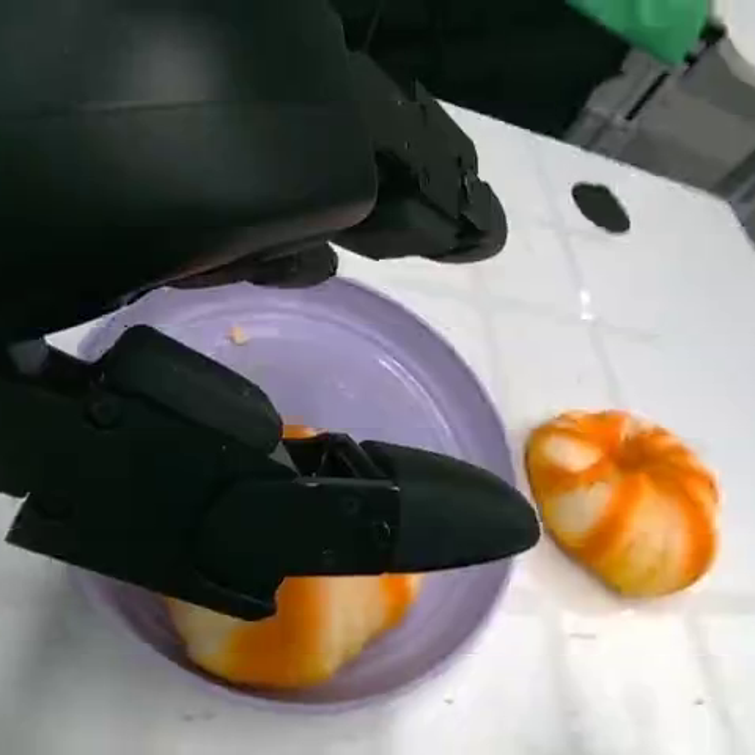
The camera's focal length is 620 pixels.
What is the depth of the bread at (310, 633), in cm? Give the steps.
Physical size ≈ 7.2 cm
Opposite edges: (179, 638), (387, 631)
Apparent size = √((387 − 179)² + (638 − 631)²) = 208 px
Depth = focal length × physical size ÷ apparent size = 620 × 7.2 ÷ 208 = 21.5 cm
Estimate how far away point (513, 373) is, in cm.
36.5
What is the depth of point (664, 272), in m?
0.493
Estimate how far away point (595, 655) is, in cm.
28.4
